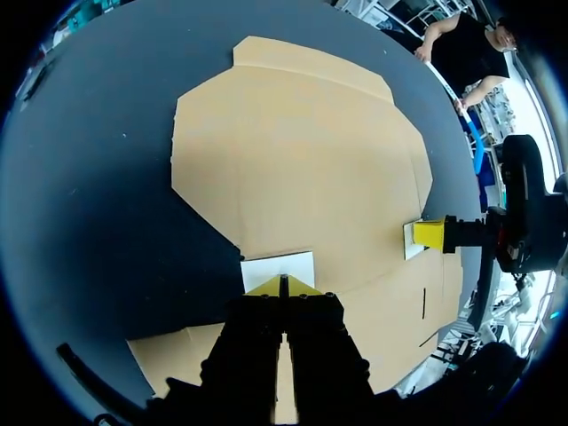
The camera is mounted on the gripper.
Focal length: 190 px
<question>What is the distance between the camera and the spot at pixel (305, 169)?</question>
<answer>Estimated at 4.7 inches.</answer>
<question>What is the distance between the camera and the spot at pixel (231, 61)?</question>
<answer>Estimated at 4.4 inches.</answer>
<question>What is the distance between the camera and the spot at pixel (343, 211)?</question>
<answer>Estimated at 5.0 inches.</answer>
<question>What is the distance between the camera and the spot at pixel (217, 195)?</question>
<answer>Estimated at 3.9 inches.</answer>
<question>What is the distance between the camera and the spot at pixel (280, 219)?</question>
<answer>Estimated at 4.3 inches.</answer>
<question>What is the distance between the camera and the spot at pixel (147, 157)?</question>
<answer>Estimated at 3.4 inches.</answer>
